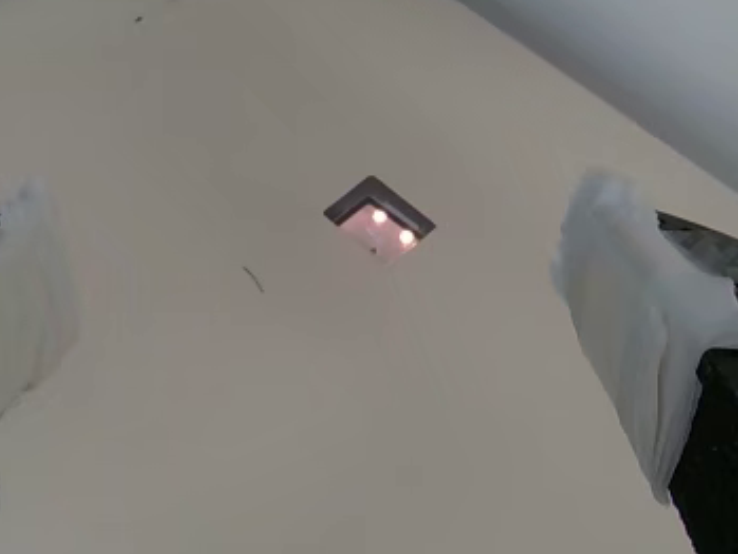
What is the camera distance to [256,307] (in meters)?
0.526

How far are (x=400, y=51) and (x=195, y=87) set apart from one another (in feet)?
0.549

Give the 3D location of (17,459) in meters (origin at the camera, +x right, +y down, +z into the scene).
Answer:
(-0.193, 0.100, 0.459)

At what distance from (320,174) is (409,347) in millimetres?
147

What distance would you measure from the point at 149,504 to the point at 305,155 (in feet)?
0.865

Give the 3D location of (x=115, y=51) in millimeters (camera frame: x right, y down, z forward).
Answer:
(-195, -173, 630)

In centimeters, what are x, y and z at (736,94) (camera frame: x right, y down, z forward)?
(28.3, -14.1, 62.9)

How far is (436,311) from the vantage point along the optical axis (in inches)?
21.25

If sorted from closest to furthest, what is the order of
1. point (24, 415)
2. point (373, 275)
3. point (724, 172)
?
1. point (24, 415)
2. point (373, 275)
3. point (724, 172)

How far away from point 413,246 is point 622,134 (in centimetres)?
20.7

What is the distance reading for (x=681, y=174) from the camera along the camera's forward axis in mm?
629

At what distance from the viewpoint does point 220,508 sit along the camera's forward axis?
0.459 m

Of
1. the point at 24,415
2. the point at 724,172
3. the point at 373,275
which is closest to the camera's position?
the point at 24,415

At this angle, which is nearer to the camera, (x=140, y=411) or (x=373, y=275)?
(x=140, y=411)

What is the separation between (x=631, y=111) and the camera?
70.0cm

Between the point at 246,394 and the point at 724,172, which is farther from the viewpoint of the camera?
the point at 724,172

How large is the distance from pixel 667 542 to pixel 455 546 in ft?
0.400

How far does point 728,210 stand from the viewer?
61.4 cm

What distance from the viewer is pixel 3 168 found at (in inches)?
22.07

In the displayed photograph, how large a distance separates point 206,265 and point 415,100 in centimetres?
21.5

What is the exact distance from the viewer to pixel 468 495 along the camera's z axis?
1.568 feet

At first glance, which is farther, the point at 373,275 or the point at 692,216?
the point at 692,216

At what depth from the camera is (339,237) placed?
56.2cm
